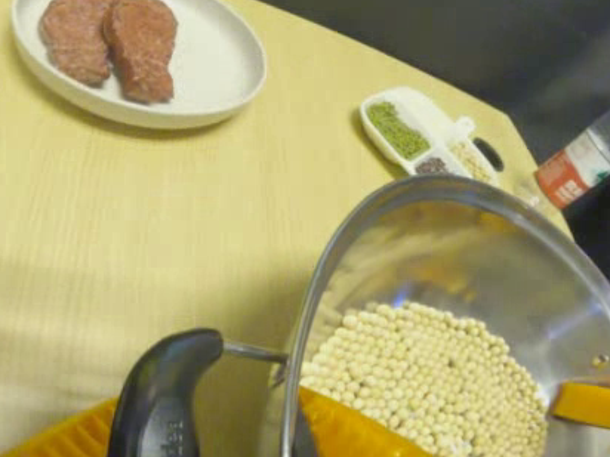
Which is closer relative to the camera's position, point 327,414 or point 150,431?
point 150,431

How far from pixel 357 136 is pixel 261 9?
227mm

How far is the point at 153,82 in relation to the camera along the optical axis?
11.60 inches

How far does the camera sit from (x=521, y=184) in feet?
1.892

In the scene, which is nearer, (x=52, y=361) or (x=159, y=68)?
(x=52, y=361)

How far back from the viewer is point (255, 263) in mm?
287

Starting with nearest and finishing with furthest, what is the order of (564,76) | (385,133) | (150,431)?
(150,431), (385,133), (564,76)

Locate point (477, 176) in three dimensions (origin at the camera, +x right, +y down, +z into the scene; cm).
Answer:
(19.7, -6.0, 50.9)

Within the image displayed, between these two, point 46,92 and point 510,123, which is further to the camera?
point 510,123

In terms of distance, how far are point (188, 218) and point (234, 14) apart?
0.791ft

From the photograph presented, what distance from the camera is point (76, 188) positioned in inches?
9.64

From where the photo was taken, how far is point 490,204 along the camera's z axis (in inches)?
10.15

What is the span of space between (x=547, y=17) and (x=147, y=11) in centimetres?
61.3

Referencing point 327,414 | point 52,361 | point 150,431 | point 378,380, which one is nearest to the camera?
point 150,431

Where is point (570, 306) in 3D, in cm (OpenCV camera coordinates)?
(18.1, 6.5, 28.1)

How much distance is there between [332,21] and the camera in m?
0.576

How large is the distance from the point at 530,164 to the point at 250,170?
538 mm

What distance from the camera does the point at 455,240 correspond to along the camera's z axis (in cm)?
26.3

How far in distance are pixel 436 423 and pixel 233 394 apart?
0.107m

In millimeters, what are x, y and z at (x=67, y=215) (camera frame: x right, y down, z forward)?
(-128, -6, 233)

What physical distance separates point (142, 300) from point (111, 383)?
5.4cm

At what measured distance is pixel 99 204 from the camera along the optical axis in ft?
0.813

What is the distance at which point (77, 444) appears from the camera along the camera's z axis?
0.096 metres
